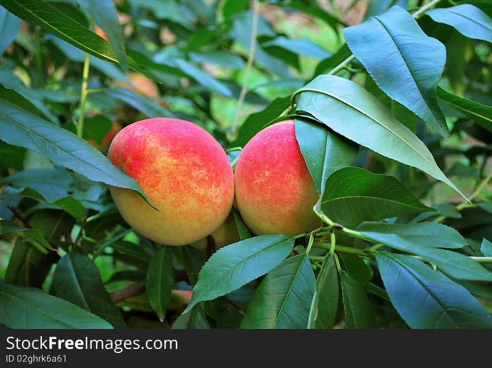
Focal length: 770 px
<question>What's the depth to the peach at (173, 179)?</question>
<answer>Depth: 435 millimeters.</answer>
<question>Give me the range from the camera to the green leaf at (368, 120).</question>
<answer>About 432 millimeters from the camera.</answer>
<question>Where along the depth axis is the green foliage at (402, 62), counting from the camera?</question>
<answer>About 428 millimeters from the camera.</answer>
